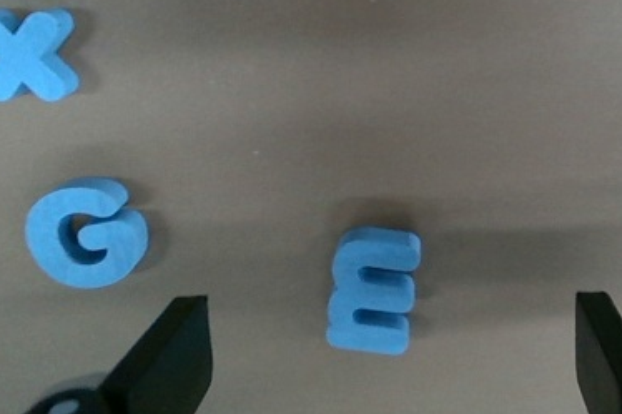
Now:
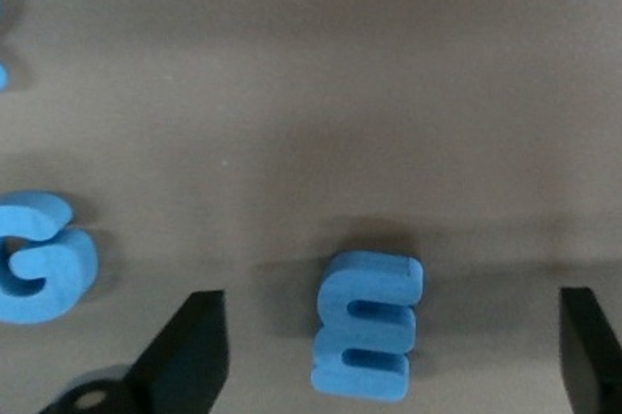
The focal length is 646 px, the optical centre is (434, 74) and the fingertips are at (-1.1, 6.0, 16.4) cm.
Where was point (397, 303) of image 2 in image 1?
[399, 269]
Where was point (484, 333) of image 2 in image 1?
[474, 294]
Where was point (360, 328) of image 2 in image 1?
[367, 291]
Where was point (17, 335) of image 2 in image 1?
[81, 298]
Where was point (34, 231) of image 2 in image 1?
[98, 210]
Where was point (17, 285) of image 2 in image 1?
[83, 255]
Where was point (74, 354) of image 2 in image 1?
[126, 318]
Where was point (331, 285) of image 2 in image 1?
[344, 254]
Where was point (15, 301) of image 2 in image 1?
[81, 269]
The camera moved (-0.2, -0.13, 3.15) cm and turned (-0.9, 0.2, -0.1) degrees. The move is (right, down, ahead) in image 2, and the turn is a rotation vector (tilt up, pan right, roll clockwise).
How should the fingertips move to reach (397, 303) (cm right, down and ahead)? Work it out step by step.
Same point in image 1: (399, 269)
Lens distortion: small
Corrected for the turn = (399, 269) rotated by (0.9, -0.2, 0.1) degrees = (397, 258)
Parallax in y = 258 - 303 = -45 px
Pixels from centre = 258 - 74 = 184 px
Depth = (focal length * move down - pixels from centre * move ahead) / parallax = (646 * (-0.13) - 184 * 3.15) / (-45) = (-83.98 - 579.6) / (-45) = -663.58 / (-45) = 14.7 cm
Right of the camera = (x - centre x) * depth / focal length = (397 - 434) * 14.7 / 646 = -0.8 cm
Down from the camera = (y - centre y) * depth / focal length = (303 - 74) * 14.7 / 646 = 5.2 cm
From the fingertips = (right, down, depth) - fingertips = (-0.8, 5.2, 14.7) - (-1.1, 6.0, 16.4) = (0.3, -0.8, -1.7) cm
Between the fingers? yes
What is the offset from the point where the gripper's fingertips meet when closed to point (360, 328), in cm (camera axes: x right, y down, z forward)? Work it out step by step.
Same point in image 1: (367, 291)
Lens distortion: small
Corrected for the turn = (367, 291) rotated by (0.9, -0.2, 0.1) degrees = (365, 280)
Parallax in y = 280 - 328 = -48 px
Pixels from centre = 280 - 74 = 206 px
Depth = (focal length * move down - pixels from centre * move ahead) / parallax = (646 * (-0.13) - 206 * 3.15) / (-48) = (-83.98 - 648.9) / (-48) = -732.88 / (-48) = 15.3 cm
Right of the camera = (x - centre x) * depth / focal length = (360 - 434) * 15.3 / 646 = -1.8 cm
Down from the camera = (y - centre y) * depth / focal length = (328 - 74) * 15.3 / 646 = 6.0 cm
From the fingertips = (right, down, depth) - fingertips = (-1.8, 6.0, 15.3) - (-1.1, 6.0, 16.4) = (-0.7, 0.0, -1.1) cm
Between the fingers? yes
